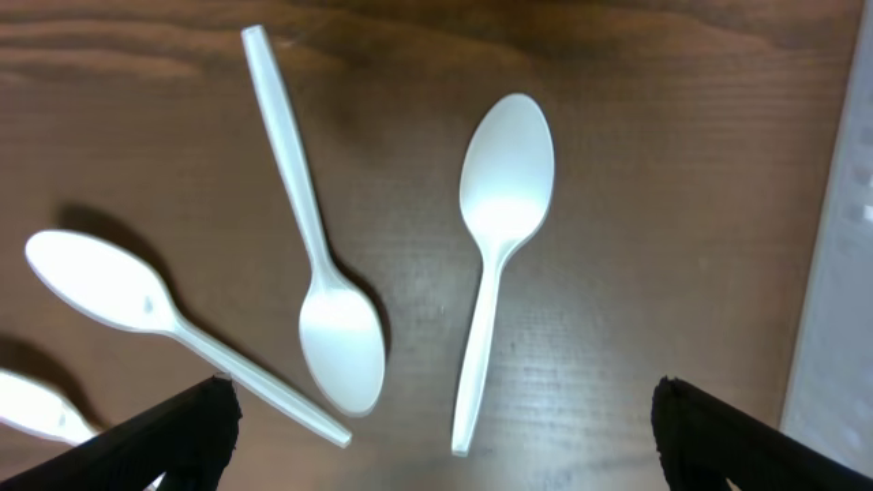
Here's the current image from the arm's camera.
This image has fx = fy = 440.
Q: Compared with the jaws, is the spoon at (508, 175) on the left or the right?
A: Right.
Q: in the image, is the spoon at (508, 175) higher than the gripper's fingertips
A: Yes.
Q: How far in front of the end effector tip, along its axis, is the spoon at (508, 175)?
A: Around 10.1 cm.
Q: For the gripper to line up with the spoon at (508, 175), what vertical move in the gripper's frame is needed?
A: Up 1.9 cm.
